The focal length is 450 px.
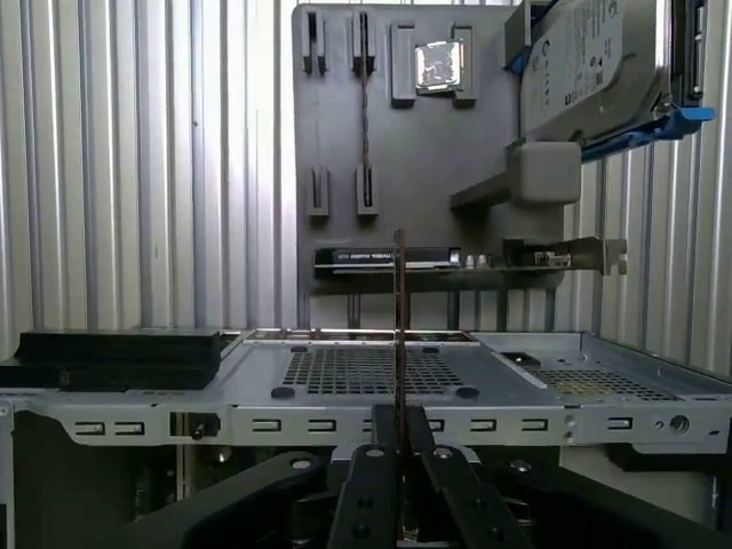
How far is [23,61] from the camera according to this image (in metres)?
0.325

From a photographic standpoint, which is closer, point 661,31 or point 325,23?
point 661,31

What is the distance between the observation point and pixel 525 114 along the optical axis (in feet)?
1.078

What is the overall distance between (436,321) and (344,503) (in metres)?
0.273

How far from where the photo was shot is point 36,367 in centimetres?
18.9

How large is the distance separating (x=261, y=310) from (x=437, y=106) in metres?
0.203

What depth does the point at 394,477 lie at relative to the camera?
103 mm

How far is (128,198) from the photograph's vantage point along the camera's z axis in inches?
13.19

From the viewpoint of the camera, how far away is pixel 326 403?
0.186 meters

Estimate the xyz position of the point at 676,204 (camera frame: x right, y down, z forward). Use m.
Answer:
(0.253, -0.062, 0.365)

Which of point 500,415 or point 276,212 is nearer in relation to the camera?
point 500,415

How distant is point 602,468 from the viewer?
0.207 metres

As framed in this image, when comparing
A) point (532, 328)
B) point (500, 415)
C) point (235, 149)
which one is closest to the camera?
point (500, 415)

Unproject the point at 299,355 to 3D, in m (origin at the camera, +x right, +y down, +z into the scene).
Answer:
(-0.040, 0.044, 0.265)

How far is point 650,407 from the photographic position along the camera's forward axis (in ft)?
0.625

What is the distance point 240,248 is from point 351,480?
26.8 cm

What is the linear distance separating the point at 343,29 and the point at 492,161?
14.6cm
